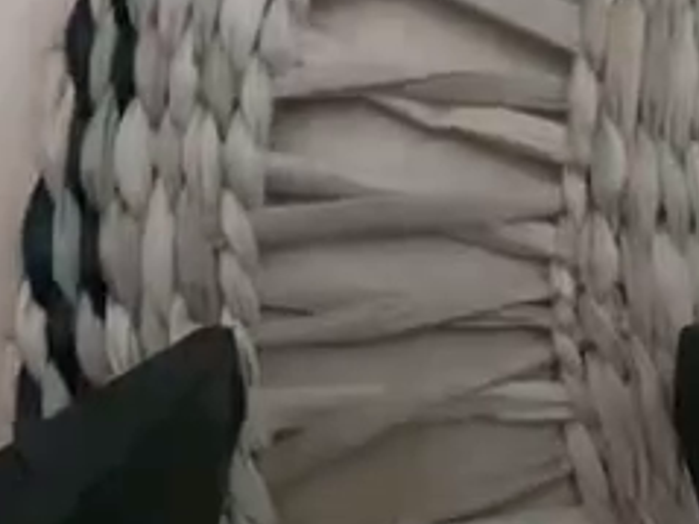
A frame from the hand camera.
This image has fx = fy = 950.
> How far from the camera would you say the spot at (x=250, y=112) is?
Depth: 4.2 in.
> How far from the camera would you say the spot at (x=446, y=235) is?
Depth: 4.4 in.
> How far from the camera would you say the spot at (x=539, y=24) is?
Depth: 4.4 in.
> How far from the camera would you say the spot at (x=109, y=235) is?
Depth: 4.2 in.
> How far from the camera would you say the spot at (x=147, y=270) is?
Depth: 4.2 in.
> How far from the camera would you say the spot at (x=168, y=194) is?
Depth: 4.2 in.
